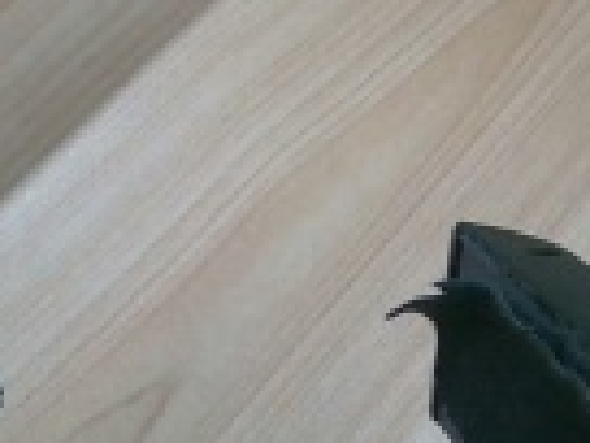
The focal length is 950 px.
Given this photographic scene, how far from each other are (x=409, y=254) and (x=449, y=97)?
0.137ft

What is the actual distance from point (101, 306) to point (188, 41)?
0.067 meters

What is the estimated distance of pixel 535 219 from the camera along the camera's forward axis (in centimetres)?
21.7

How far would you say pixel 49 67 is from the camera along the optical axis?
8.00 inches

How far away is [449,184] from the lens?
0.708ft

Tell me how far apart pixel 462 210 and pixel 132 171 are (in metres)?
0.072

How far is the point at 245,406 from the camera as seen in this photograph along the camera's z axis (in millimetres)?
181

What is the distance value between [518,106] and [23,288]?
12.1 centimetres

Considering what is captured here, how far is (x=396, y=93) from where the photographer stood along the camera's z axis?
22.3 centimetres

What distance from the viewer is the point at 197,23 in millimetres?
218

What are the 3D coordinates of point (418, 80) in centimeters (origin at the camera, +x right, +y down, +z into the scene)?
(2.7, -3.2, 22.6)

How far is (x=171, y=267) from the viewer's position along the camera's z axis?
190 mm

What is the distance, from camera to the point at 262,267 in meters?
0.196

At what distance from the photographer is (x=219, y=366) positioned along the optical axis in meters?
0.183

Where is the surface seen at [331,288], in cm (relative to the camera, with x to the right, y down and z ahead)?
(0.7, 1.4, 19.7)

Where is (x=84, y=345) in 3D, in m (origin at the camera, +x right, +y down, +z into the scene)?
(-0.041, 0.024, 0.178)
